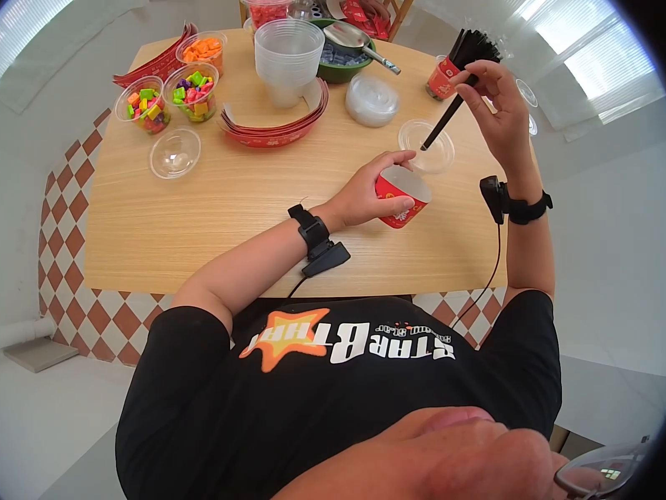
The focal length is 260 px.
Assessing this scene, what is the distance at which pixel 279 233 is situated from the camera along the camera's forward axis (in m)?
0.333

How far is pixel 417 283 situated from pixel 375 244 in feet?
0.373

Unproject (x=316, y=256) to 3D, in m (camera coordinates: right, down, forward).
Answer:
(-0.024, 0.010, 0.368)

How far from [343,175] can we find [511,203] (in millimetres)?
274

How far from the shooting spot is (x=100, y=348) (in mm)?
883

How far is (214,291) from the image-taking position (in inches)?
11.77

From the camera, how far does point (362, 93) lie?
39.2cm

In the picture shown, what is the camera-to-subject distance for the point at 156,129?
1.127 feet

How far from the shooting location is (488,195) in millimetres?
317

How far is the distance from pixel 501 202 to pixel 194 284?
430mm

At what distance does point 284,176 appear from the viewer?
0.406m

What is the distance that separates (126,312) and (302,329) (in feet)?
4.044

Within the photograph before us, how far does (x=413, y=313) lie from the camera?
0.982ft

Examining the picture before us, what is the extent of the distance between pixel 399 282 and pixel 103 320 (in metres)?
1.398

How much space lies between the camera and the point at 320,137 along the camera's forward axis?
41.8 centimetres

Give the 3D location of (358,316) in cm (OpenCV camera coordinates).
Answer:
(3.0, 7.6, 28.4)

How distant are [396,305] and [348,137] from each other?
0.298 metres

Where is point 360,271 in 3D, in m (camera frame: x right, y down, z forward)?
(0.044, 0.034, 0.408)
